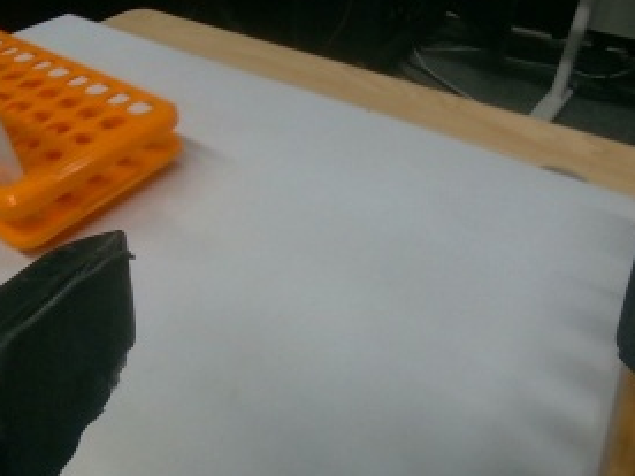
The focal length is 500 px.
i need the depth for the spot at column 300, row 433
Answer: 21.3 cm
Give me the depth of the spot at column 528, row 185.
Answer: 32.8 cm
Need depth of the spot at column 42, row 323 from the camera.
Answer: 6.3 cm
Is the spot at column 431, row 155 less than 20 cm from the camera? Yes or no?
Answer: no
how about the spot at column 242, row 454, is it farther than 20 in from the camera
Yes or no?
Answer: no
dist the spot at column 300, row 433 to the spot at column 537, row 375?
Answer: 11.1 cm
